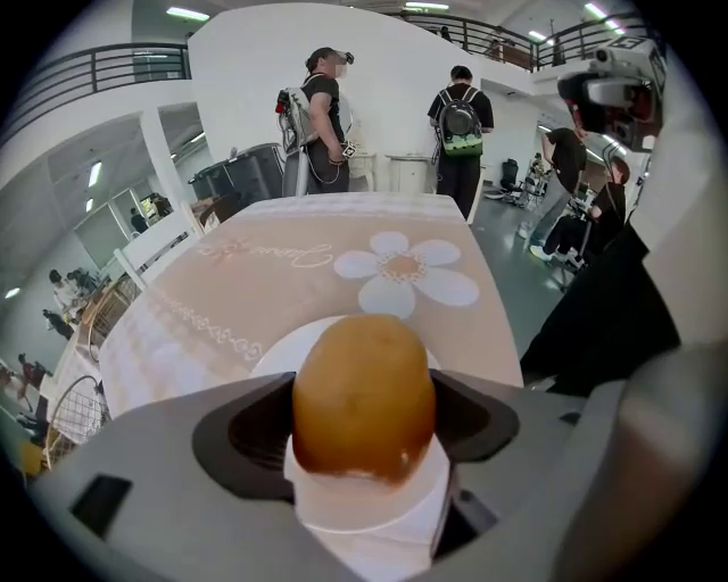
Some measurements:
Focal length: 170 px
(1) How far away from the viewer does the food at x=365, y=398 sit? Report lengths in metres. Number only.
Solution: 0.065
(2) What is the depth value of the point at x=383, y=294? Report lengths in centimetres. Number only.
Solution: 18.3
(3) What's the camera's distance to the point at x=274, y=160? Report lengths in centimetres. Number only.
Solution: 160.2
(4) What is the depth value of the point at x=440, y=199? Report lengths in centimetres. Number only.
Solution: 39.8
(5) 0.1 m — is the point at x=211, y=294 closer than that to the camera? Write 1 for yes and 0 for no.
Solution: 0
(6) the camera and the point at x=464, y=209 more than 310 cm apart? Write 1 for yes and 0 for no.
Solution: 0
